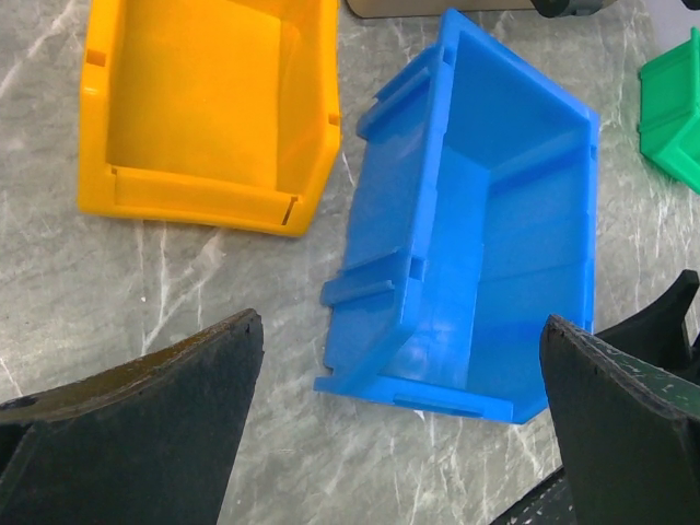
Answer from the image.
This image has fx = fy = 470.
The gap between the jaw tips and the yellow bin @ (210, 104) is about 23.8 cm.
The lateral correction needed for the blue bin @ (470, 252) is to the right.
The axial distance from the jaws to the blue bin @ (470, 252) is 19.1 cm.
